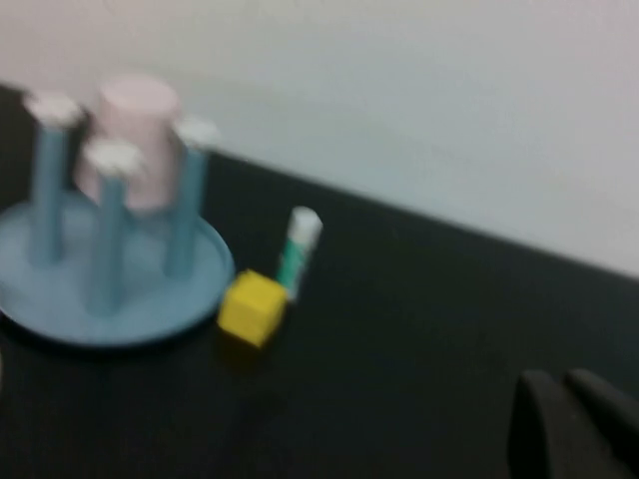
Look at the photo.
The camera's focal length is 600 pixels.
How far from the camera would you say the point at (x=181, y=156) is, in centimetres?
roughly 38.9 cm
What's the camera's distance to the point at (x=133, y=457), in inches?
roughly 12.5 in
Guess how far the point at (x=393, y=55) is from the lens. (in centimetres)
roughly 51.8 cm
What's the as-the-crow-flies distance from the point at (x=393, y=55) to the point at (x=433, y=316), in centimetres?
roughly 22.6 cm
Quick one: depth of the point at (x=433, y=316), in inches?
roughly 18.5 in
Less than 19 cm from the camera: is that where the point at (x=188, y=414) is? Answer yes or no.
no
